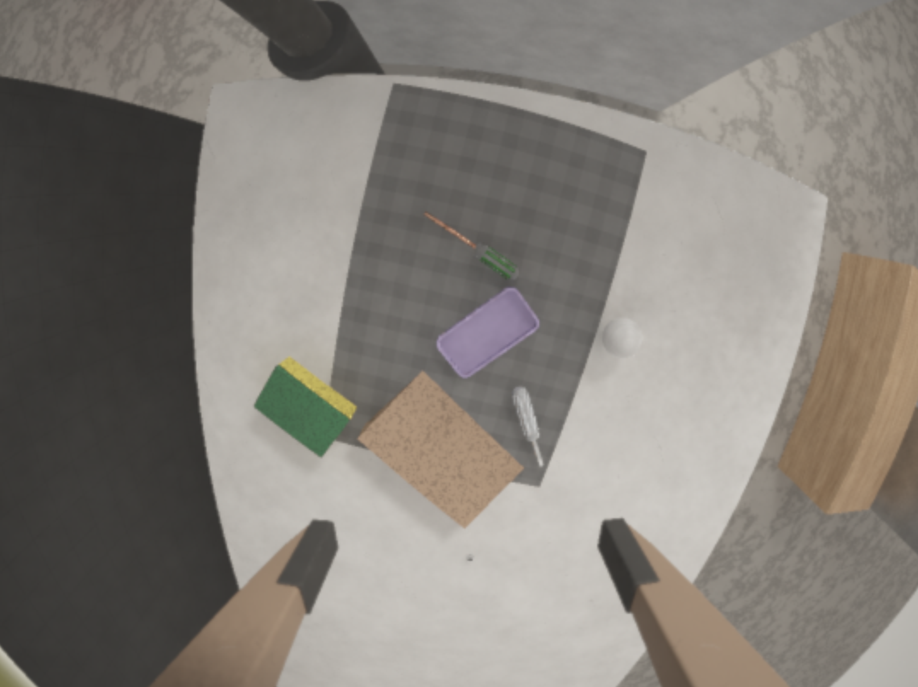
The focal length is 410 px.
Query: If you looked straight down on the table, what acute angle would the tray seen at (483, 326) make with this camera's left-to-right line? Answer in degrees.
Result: 37 degrees
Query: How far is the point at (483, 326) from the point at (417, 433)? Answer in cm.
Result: 12.9 centimetres
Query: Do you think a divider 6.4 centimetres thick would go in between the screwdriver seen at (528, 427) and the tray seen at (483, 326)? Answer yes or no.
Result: no
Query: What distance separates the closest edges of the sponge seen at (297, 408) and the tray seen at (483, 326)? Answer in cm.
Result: 11.2 centimetres
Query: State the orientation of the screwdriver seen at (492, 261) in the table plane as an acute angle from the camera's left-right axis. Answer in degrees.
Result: 35 degrees
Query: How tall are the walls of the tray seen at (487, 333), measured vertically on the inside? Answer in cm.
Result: 0.8 centimetres
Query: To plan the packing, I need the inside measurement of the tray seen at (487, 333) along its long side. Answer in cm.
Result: 8.9 centimetres
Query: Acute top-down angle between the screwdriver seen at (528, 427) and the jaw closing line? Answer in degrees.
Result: 72 degrees
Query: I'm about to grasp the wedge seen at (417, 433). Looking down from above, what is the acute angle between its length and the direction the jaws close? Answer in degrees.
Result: 47 degrees
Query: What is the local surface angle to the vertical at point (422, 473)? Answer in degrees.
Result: 70 degrees
